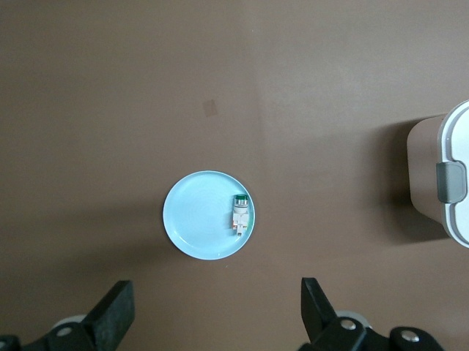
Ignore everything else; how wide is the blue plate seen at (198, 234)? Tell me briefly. 0.185 metres, roughly.
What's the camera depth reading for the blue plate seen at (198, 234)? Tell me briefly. About 0.587 metres from the camera.
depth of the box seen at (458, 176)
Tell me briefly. Roughly 0.428 metres from the viewpoint.
